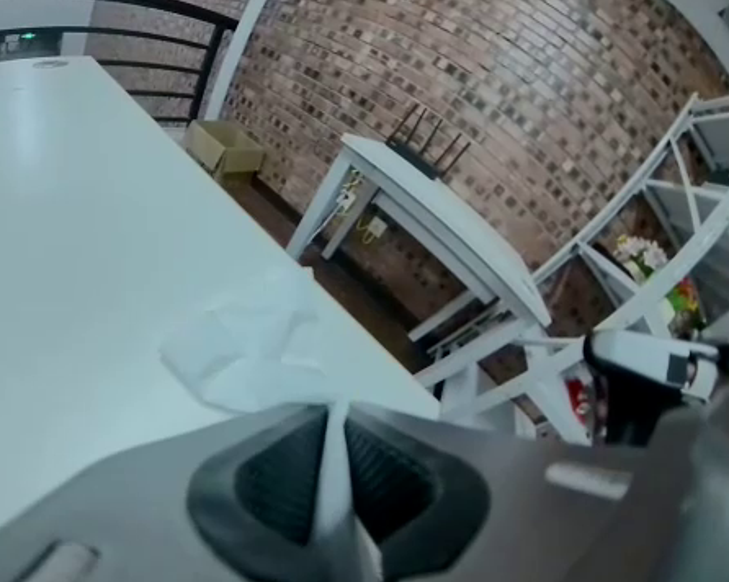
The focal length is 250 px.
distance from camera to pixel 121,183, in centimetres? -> About 10.6cm.
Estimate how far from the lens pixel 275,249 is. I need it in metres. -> About 0.155m.
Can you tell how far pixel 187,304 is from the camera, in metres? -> About 0.096m.
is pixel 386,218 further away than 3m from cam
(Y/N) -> N.
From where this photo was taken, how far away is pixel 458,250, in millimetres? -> About 657mm.
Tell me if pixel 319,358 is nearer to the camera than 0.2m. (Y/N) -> Y.
